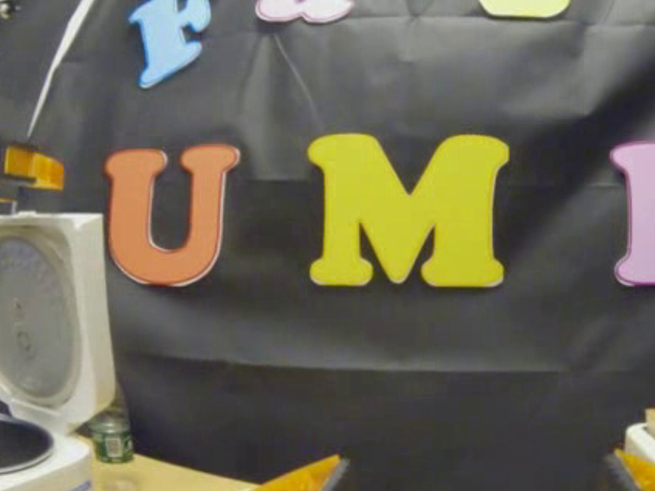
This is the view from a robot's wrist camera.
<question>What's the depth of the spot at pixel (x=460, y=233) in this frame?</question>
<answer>It's about 85 cm away.</answer>
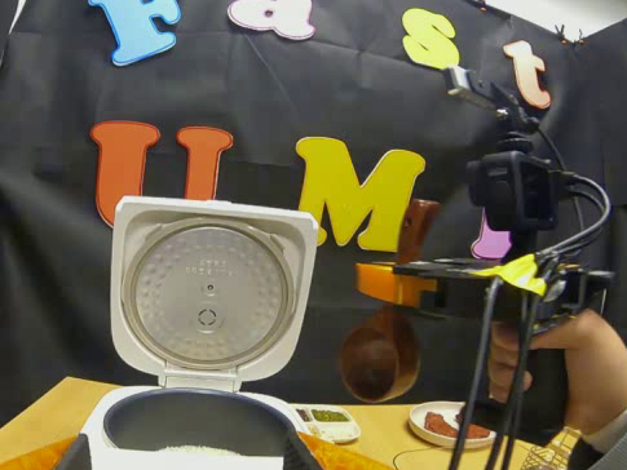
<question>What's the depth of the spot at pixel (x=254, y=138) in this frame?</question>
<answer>It's about 89 cm away.</answer>
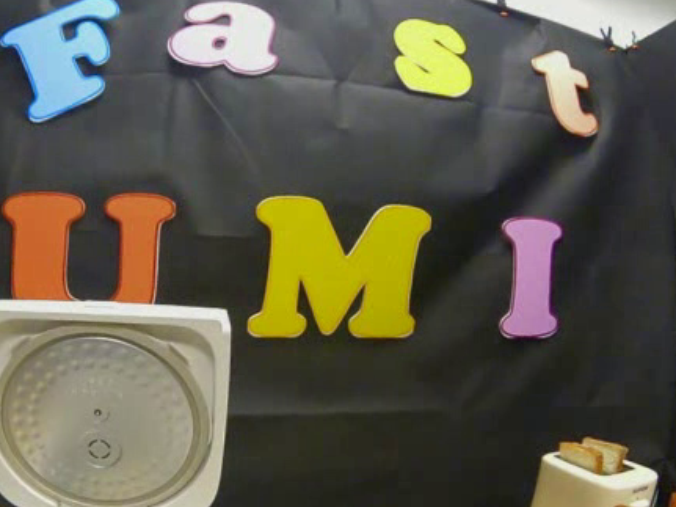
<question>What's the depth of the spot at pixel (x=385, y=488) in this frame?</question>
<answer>It's about 89 cm away.</answer>
